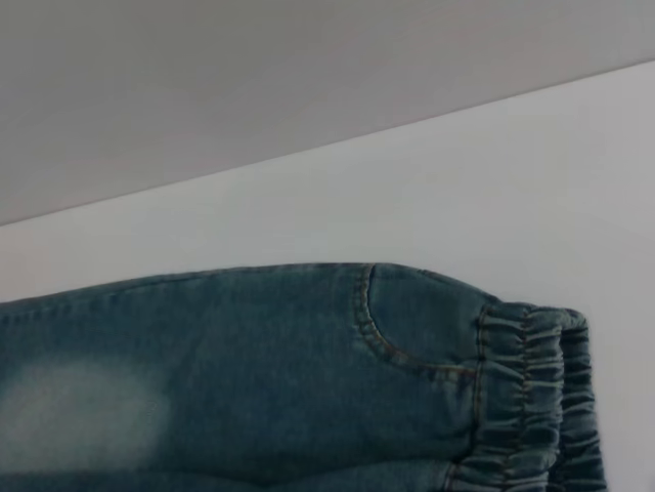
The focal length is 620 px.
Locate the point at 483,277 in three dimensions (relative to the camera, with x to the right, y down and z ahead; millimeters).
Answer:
(91, 18, 378)

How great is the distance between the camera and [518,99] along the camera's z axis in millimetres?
455

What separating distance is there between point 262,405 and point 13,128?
30.9 centimetres

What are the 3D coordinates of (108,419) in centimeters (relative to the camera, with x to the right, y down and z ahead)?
(-15.0, 11.5, 41.7)

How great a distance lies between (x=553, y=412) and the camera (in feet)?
0.969

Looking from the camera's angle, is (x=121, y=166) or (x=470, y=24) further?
(x=121, y=166)

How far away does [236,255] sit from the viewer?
0.471 metres

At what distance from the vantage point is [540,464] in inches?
11.09

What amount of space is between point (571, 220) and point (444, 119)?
140mm

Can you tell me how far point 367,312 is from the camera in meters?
0.379

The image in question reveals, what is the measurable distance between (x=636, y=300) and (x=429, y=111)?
0.699 ft

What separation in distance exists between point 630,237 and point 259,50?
0.265m

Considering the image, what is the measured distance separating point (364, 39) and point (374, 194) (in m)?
0.108

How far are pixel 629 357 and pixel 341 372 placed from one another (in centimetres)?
15.5

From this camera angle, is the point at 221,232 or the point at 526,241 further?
the point at 221,232

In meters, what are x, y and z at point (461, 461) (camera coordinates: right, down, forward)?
(0.060, 0.102, 0.297)

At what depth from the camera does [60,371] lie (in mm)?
461

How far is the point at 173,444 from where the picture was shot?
0.384 m

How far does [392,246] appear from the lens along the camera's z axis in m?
0.419

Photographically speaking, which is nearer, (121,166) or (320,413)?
(320,413)

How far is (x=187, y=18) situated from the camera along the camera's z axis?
0.406 m
